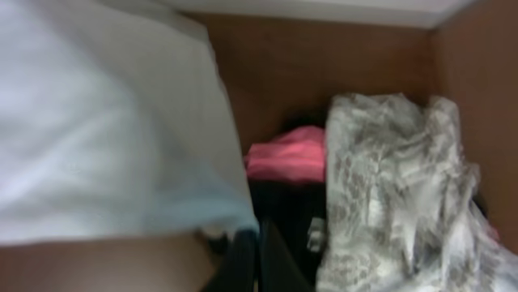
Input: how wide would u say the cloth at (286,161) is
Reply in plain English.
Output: Looks like 4.3 in.
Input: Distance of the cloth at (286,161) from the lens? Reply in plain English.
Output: It's about 14.6 in away.
